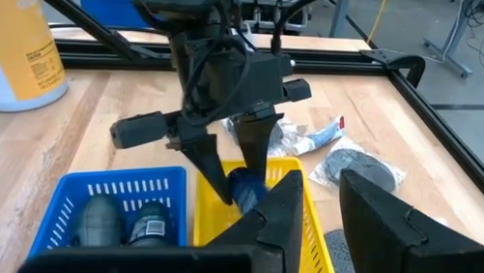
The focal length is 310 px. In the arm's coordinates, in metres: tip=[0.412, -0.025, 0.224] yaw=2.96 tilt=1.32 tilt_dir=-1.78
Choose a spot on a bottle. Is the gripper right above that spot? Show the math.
Bottle: pixel (243, 188)
Spot straight below the gripper: below the picture
Gap right in the picture ≈ -0.035 m
Gap up in the picture ≈ 0.115 m
Picture right, in the arm's axes = (cos(yaw), sin(yaw)) = (cos(2.96), sin(2.96)) = (-0.984, 0.181)
Picture up, in the arm's axes = (-sin(yaw), cos(yaw)) = (-0.181, -0.984)
Move = gap right * picture right + gap up * picture up = -0.035 * (-0.984, 0.181) + 0.115 * (-0.181, -0.984) = (0.014, -0.119) m
Target = tip + move = (0.412, -0.025) + (0.014, -0.119) = (0.426, -0.144) m
Distance to move = sqrt(0.014^2 + (-0.119)^2) = 0.120 m
Lined up (within 0.02 m)? 0.120 >= 0.02, so no
